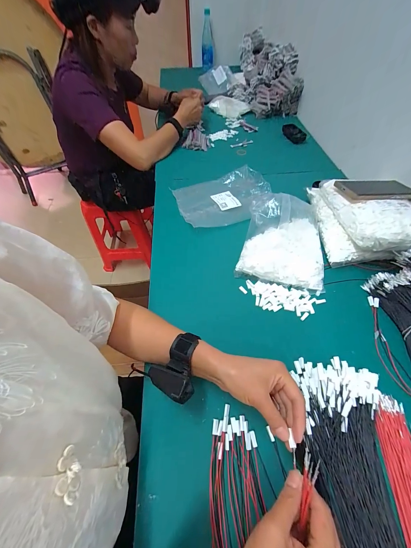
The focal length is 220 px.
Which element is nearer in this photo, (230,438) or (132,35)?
(230,438)

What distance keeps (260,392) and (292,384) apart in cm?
4.5

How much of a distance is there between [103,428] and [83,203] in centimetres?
109.5

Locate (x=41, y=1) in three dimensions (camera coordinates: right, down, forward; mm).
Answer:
(-752, -1247, 1100)

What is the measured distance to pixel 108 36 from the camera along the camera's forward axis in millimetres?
593

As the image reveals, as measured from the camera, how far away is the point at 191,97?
2.652 ft

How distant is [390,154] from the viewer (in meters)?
1.374

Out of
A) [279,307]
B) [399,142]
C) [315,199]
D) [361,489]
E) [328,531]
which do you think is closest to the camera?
[328,531]

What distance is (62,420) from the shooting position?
200 mm

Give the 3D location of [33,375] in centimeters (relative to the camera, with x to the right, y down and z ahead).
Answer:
(-15.8, 9.5, 19.8)

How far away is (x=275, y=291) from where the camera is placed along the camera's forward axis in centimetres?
44.6

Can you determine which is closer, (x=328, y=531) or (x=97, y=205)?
(x=328, y=531)

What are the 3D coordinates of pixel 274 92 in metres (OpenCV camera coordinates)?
(0.306, -0.784, 0.993)

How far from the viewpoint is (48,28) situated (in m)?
1.149

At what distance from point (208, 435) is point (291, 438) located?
0.399 feet

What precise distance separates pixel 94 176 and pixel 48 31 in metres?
0.878

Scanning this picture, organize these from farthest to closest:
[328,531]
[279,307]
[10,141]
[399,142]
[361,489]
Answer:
[10,141]
[399,142]
[279,307]
[361,489]
[328,531]

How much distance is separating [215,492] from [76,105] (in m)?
0.990

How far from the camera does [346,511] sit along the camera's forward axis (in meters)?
0.244

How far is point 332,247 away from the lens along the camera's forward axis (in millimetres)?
488

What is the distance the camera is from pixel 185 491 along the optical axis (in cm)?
26.7

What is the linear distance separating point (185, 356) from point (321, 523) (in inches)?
8.20
